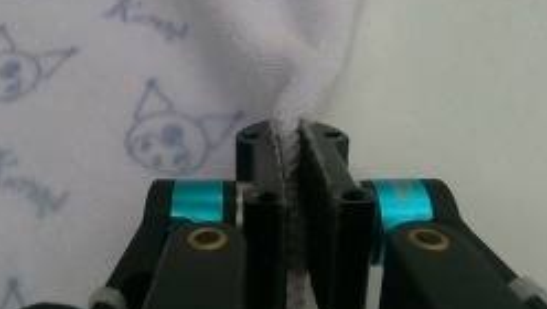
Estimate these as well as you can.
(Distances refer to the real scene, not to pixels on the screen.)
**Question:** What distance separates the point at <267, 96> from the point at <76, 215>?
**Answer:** around 48 millimetres

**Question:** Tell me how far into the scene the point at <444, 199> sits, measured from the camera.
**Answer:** around 79 millimetres

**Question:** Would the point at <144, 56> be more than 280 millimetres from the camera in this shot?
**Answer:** no

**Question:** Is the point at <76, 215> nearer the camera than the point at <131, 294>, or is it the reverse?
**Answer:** the point at <131, 294>

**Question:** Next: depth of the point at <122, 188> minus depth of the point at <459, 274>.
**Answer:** around 38 millimetres

